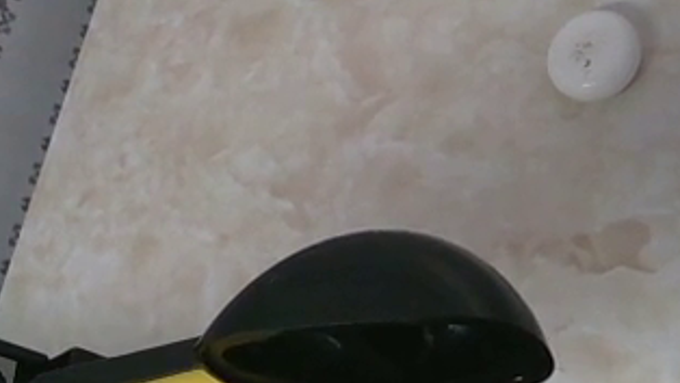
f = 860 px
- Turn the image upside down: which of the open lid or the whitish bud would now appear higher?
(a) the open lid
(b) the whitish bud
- a
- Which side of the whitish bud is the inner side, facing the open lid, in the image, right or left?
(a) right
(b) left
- b
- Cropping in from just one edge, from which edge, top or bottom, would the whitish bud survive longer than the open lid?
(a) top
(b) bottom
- b
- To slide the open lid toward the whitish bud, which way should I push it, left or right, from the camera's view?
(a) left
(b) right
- b
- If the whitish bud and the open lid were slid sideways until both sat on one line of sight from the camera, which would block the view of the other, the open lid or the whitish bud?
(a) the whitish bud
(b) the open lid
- b
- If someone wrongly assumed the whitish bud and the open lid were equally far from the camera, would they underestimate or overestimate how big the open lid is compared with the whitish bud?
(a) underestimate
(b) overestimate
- b
